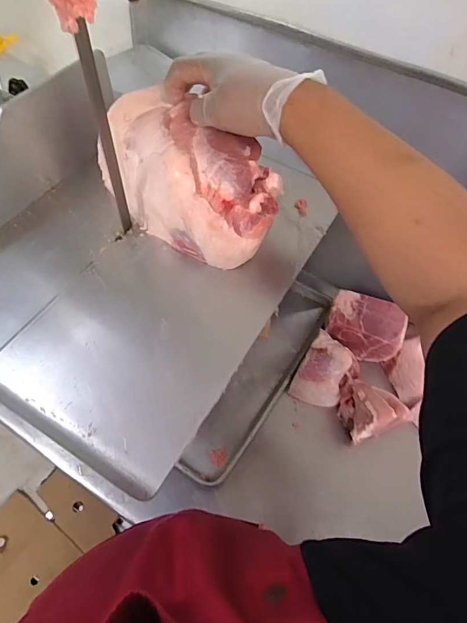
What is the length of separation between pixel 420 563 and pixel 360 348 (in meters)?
0.452

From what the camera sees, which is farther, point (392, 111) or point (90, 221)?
point (392, 111)

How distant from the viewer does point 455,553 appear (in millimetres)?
319

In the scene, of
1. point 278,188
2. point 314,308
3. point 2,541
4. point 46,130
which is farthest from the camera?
point 2,541

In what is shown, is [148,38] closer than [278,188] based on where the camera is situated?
No

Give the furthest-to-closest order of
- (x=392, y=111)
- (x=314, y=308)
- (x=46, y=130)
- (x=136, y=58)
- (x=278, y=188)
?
(x=314, y=308) > (x=136, y=58) > (x=392, y=111) > (x=46, y=130) > (x=278, y=188)

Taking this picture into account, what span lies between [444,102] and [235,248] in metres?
0.414

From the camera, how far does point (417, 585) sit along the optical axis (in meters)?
0.338

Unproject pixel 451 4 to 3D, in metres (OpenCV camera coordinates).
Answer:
(0.262, -0.368, 0.470)

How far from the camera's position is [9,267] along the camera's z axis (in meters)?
0.409

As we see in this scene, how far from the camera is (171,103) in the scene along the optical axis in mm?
404

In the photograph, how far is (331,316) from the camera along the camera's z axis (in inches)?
28.75

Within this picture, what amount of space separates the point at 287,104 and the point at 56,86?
0.824 ft

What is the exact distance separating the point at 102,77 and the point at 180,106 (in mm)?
130

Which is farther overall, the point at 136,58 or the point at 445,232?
the point at 136,58

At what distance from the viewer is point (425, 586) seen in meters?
0.333

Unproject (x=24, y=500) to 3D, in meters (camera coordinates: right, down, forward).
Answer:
(-0.689, 0.622, 1.296)

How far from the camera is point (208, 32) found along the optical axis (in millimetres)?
645

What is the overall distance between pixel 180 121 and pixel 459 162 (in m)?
0.428

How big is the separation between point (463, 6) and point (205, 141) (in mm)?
366

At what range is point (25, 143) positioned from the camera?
16.24 inches

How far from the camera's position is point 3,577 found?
1.191 m

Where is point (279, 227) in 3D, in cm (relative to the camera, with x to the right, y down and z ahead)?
(5.4, -9.8, 45.8)
